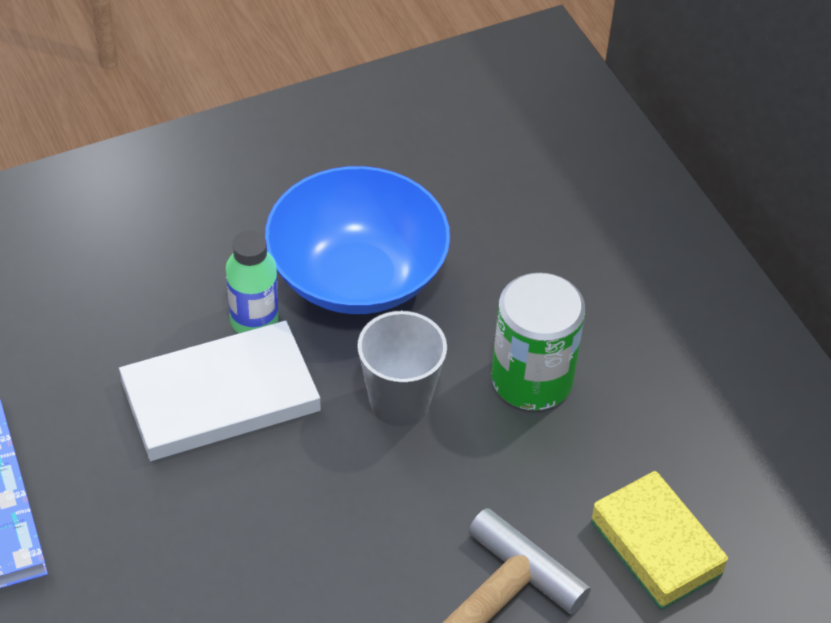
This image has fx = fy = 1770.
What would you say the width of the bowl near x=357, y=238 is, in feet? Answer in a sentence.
The span of the bowl near x=357, y=238 from edge to edge is 0.6 feet.
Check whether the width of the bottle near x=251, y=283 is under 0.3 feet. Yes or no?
Yes.
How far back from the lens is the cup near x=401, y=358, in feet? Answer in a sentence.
Judging by eye, the cup near x=401, y=358 is 5.2 feet from the camera.
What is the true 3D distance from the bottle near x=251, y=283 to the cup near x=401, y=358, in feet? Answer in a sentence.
Going straight from the bottle near x=251, y=283 to the cup near x=401, y=358 covers 0.5 feet.
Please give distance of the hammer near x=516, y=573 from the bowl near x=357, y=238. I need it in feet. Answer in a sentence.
The distance separating the hammer near x=516, y=573 and the bowl near x=357, y=238 is roughly 1.3 feet.
